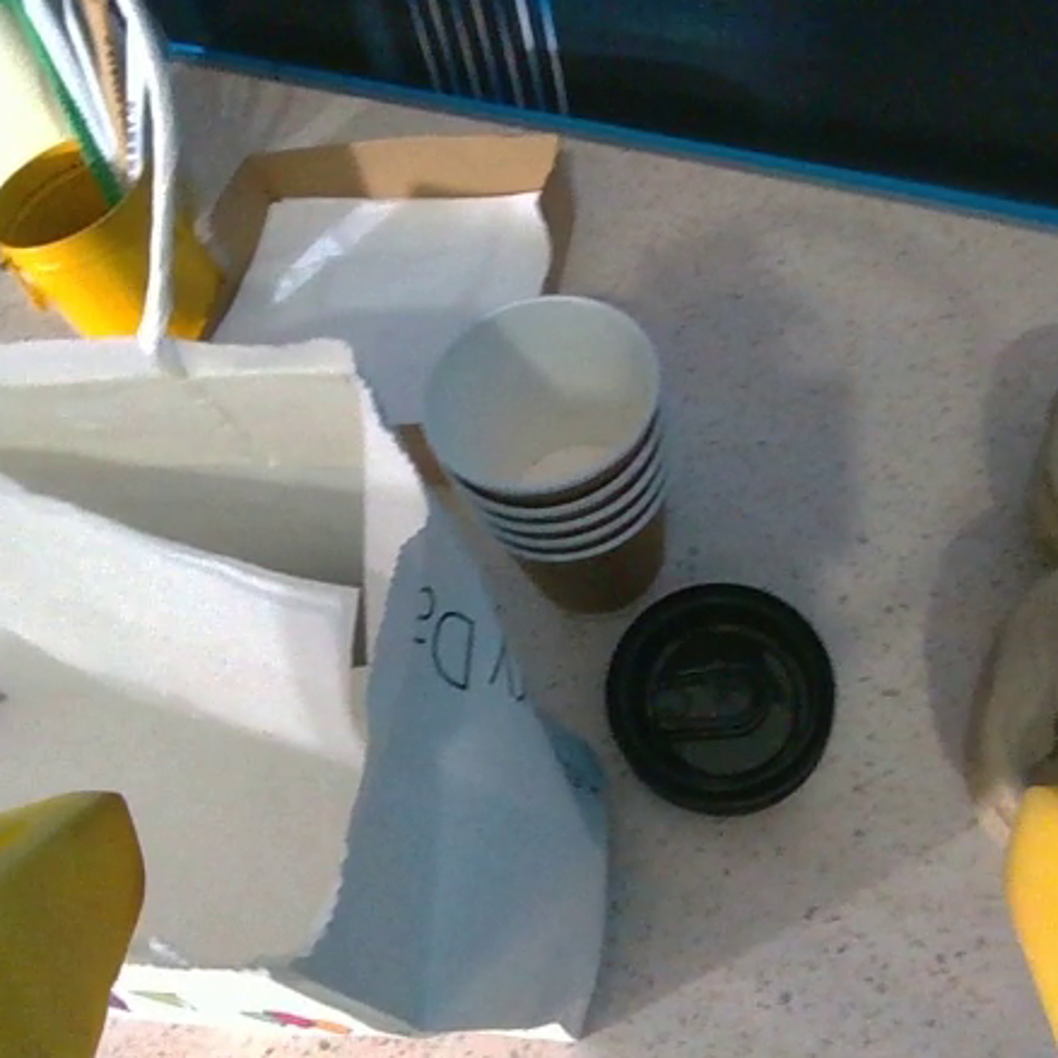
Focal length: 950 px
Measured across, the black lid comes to 8.7 centimeters.
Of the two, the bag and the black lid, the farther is the black lid.
